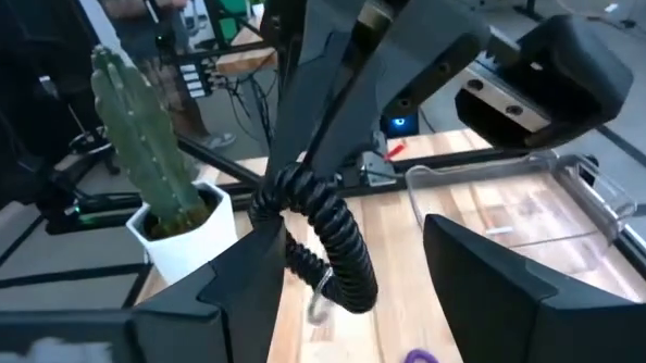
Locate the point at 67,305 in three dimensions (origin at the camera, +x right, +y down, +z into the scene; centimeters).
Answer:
(-121.4, 59.3, 169.5)

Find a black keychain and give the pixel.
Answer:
(340, 247)

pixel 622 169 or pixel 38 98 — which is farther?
pixel 38 98

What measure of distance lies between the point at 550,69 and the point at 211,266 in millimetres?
137

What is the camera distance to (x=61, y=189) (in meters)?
0.73

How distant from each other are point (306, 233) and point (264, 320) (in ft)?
1.79

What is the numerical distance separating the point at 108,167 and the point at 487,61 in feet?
10.52

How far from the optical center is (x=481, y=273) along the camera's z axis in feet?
0.24

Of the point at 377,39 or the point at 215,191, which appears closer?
the point at 377,39

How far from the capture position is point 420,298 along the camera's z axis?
0.49 metres

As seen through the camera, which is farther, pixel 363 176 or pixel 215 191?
pixel 363 176

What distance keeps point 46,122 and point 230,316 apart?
3.43m

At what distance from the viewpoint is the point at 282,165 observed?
4.15 inches

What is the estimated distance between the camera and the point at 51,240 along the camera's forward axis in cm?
213.6

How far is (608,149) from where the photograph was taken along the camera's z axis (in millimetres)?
1968

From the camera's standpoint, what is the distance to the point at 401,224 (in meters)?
0.60

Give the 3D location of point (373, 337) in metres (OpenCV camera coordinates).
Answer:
(0.065, 0.200, 0.455)

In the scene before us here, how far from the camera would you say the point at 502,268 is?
0.229 feet
